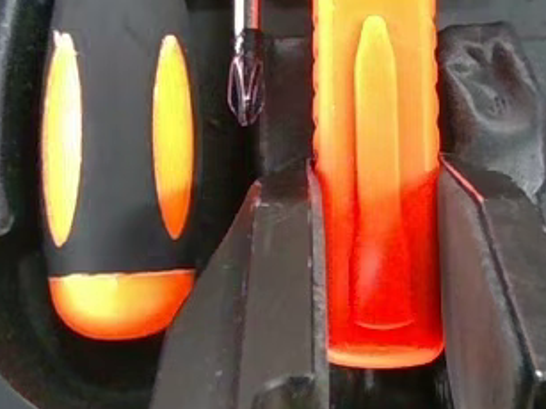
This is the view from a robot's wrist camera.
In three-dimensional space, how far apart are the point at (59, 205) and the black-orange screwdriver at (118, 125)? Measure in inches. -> Best guess: 0.6 inches.
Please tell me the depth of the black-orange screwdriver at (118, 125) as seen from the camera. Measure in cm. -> 10.5 centimetres or so.
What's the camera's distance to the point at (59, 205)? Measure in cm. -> The depth is 10.6 centimetres.
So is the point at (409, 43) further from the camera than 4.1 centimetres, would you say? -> Yes.
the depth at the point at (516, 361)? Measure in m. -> 0.061 metres, roughly.
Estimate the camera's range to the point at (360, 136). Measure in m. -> About 0.091 metres.
